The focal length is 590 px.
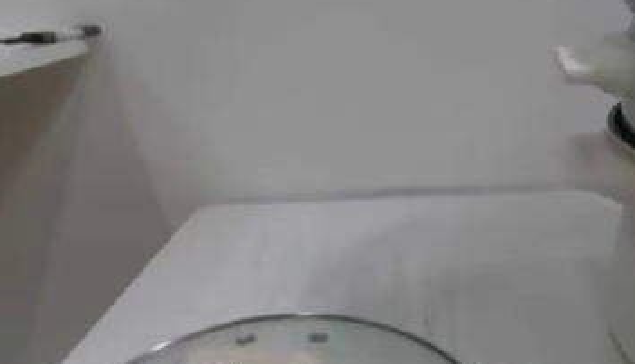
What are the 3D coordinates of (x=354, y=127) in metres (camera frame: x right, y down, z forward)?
(0.042, -0.061, 0.684)

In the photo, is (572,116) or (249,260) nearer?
(249,260)

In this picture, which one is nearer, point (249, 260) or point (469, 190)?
point (249, 260)

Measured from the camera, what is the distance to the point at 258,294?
50.9cm

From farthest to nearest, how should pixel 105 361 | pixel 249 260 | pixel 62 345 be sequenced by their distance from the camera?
pixel 62 345
pixel 249 260
pixel 105 361

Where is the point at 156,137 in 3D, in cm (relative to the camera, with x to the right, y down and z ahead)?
(-19.5, -5.2, 72.3)

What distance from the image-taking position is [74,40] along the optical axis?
26.08 inches

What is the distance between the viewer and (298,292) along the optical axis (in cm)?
50.3

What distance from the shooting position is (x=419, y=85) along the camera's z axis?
660 millimetres

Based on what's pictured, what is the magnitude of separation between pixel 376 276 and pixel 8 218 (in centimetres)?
53.6

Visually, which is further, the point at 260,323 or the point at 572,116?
the point at 572,116

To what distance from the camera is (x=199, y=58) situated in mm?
688

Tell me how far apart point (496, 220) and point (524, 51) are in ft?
0.595

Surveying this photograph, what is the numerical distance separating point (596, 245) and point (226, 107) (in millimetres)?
421

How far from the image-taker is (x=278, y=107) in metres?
0.691

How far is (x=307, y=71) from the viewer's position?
2.210ft

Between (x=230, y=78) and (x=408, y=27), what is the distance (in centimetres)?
20.6

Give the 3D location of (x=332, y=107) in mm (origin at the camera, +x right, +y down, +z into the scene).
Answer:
(17, -83, 681)

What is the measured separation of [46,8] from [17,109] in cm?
13.0

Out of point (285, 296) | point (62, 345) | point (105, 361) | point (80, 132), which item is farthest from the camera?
point (62, 345)

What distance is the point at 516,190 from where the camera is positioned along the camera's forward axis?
0.668 metres

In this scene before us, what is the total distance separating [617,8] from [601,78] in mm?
354

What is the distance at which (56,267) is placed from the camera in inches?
31.40
